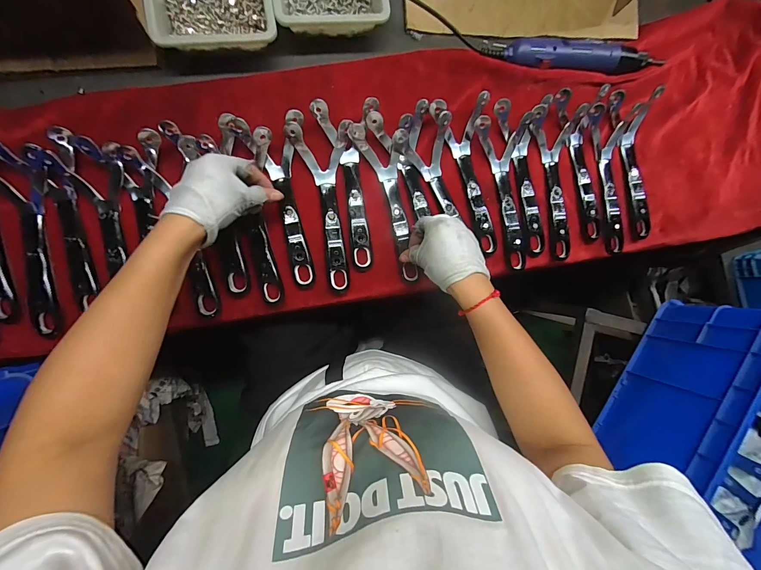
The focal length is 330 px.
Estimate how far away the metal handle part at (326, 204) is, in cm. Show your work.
Edge pixels: (295, 122), (345, 290)
Actual span parallel to the image plane: about 23.5 cm
Apparent span = sqrt((345 - 295)^2 + (290 - 122)^2) = 175 px
Depth = focal length * actual span / apparent span = 330 * 23.5 / 175 = 44.3 cm
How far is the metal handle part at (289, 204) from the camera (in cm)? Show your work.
Edge pixels: (266, 127), (311, 285)
Actual span parallel to the image plane: about 21.9 cm
Apparent span = sqrt((311 - 266)^2 + (285 - 127)^2) = 164 px
Depth = focal length * actual span / apparent span = 330 * 21.9 / 164 = 44.1 cm
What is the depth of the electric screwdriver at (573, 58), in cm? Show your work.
Edge pixels: (481, 50), (665, 63)
Actual span parallel to the image plane: about 27.4 cm
Apparent span = sqrt((665 - 481)^2 + (63 - 50)^2) = 184 px
Depth = focal length * actual span / apparent span = 330 * 27.4 / 184 = 49.1 cm
